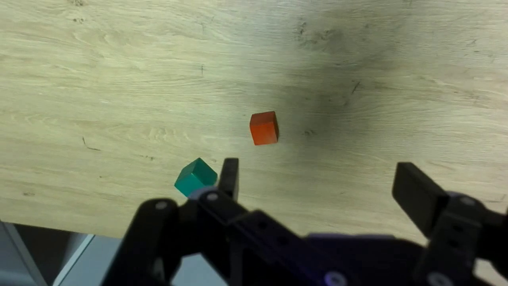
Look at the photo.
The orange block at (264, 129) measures 46 mm across.
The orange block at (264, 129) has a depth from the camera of 472 mm.
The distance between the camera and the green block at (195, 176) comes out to 532 mm.
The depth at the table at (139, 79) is 482 mm.
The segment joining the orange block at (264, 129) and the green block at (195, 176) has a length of 160 mm.
